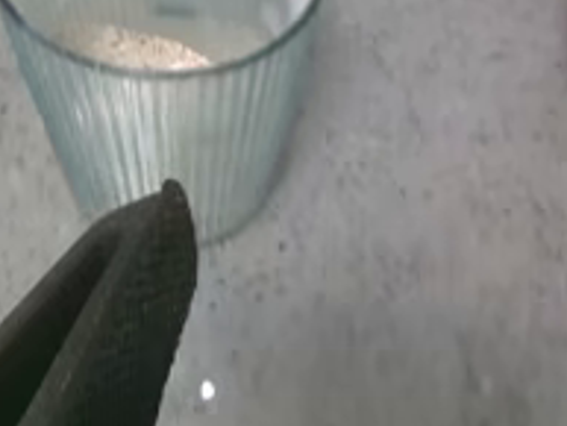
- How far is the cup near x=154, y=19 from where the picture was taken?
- I'd estimate 33.1cm.
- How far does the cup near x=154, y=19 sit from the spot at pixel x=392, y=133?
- 9.4cm
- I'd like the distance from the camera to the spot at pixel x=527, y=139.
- Looks like 36.6cm.
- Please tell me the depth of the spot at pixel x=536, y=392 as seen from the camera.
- Estimated at 31.5cm.
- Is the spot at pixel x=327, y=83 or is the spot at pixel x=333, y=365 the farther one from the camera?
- The spot at pixel x=327, y=83, by depth.
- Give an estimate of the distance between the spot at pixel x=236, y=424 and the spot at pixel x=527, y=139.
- It's about 15.8cm.
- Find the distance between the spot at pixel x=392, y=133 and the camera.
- I'd estimate 36.2cm.
